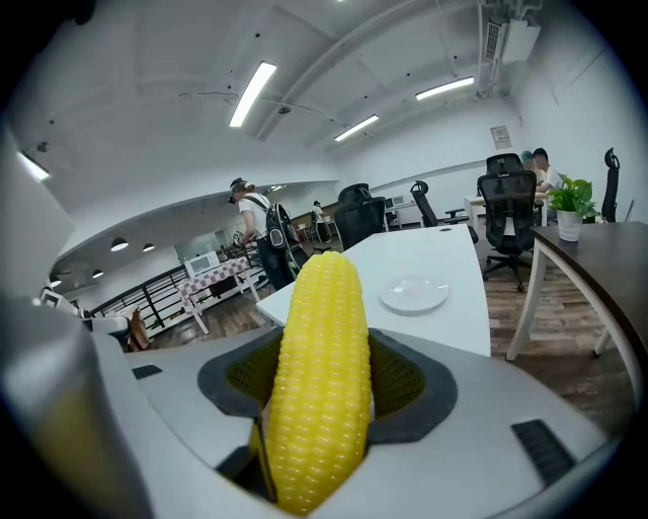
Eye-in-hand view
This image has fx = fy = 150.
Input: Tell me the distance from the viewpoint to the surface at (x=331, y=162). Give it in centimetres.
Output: 508 cm
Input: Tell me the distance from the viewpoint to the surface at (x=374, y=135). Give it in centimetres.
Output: 388 cm
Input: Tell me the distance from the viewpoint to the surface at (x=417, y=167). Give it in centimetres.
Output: 353 cm
